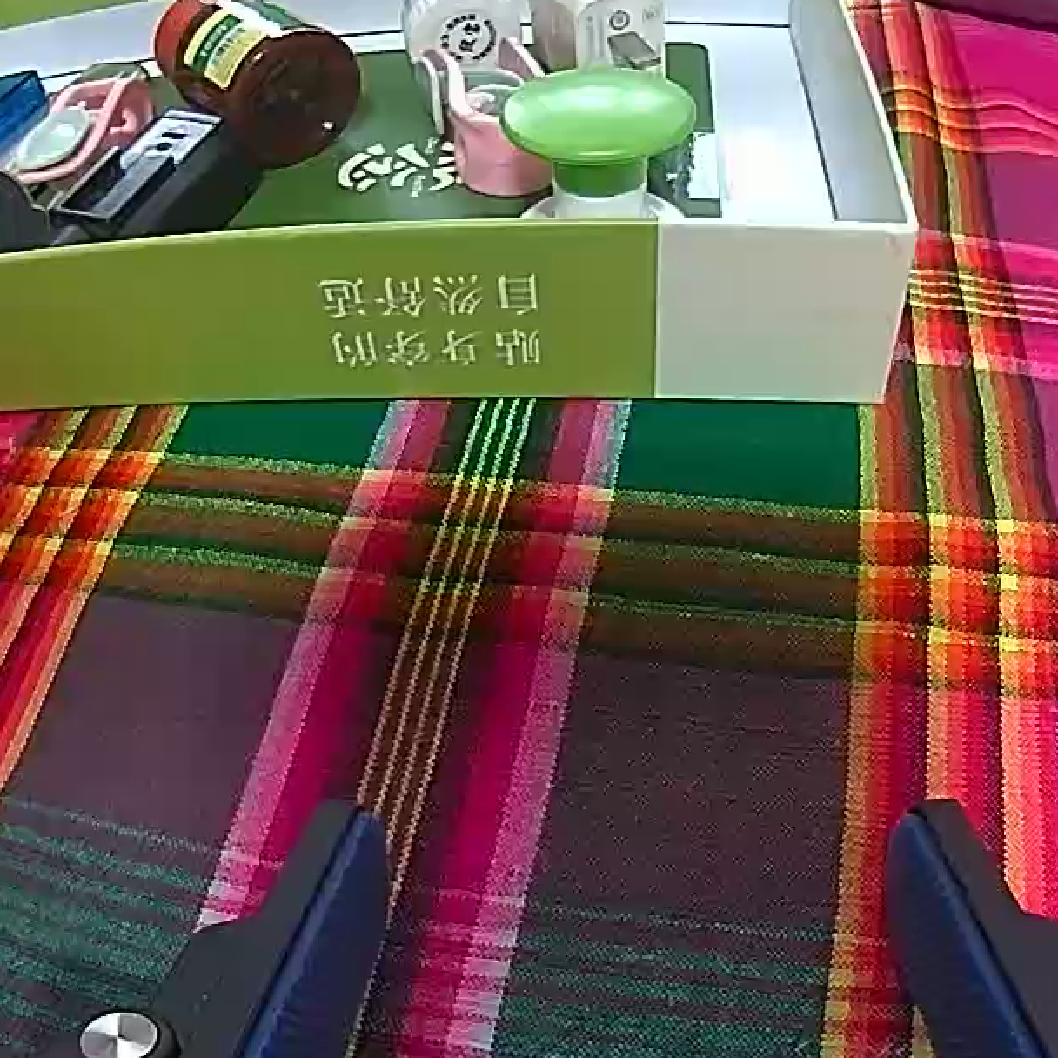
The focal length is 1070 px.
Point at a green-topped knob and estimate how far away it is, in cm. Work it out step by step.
Pixel: (592, 124)
Edge pixels: (510, 142), (686, 142)
Apparent size = 686 - 510 = 176 px
True size ≈ 2.9 cm
Distance from the camera = focal length × true size / apparent size = 1070 × 2.9 / 176 = 17.6 cm
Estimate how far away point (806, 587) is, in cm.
14.8
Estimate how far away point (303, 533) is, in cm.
15.6
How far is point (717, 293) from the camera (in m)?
0.152
